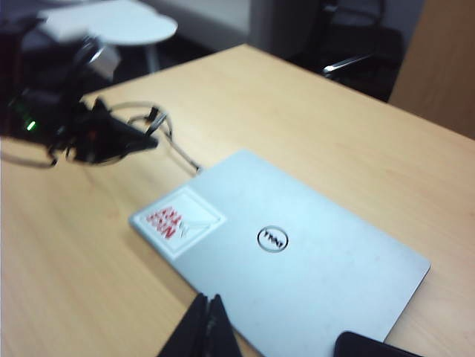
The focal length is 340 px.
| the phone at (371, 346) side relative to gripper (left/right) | Right. |
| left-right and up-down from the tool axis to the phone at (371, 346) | Right 132 mm, then down 228 mm. |
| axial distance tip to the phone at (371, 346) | 135 mm. |
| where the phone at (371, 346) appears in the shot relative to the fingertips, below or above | Below. |
